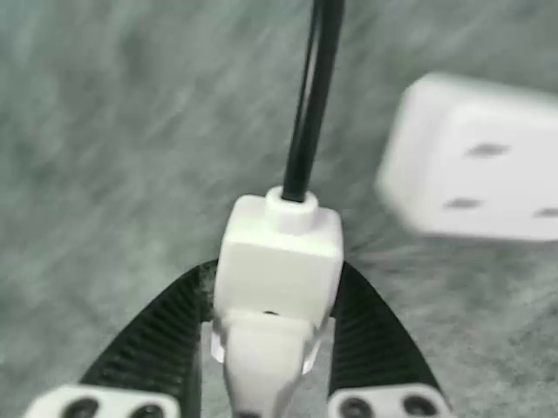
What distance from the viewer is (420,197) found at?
0.08 metres

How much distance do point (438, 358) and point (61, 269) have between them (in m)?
0.13

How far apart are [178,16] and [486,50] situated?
2.61 inches

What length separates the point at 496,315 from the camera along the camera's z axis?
0.13 meters

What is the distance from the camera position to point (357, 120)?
0.09 metres

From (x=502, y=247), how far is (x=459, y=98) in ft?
0.20

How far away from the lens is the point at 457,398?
0.497ft

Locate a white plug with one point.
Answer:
[276,252]

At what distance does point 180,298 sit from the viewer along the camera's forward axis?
106 mm

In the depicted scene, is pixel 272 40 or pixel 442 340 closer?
pixel 272 40

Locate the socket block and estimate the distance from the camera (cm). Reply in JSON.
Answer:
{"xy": [475, 158], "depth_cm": 7.4}

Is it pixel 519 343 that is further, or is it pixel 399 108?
pixel 519 343

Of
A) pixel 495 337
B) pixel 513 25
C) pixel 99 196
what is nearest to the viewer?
pixel 513 25

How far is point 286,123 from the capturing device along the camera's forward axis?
94mm

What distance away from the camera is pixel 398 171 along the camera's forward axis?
3.42 inches

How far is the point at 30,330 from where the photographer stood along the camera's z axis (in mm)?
133

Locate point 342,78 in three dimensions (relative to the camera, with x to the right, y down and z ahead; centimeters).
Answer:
(1.2, -3.0, 8.9)

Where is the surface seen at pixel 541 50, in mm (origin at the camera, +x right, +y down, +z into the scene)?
(55, -35, 85)

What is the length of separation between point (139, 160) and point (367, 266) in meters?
0.07
